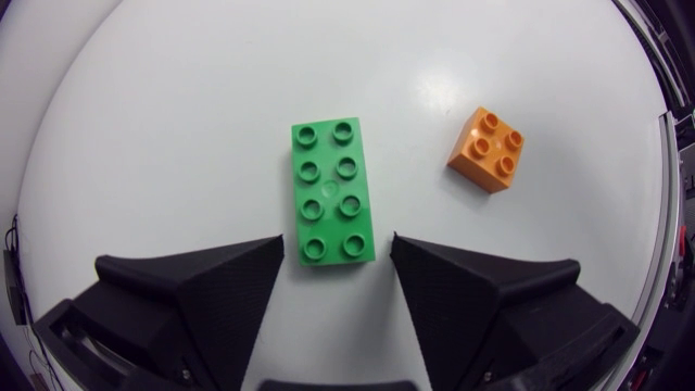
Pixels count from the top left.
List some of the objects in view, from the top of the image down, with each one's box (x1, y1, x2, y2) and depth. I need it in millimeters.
orange toy brick: [447, 108, 525, 193], 99 mm
green toy brick: [291, 118, 375, 266], 100 mm

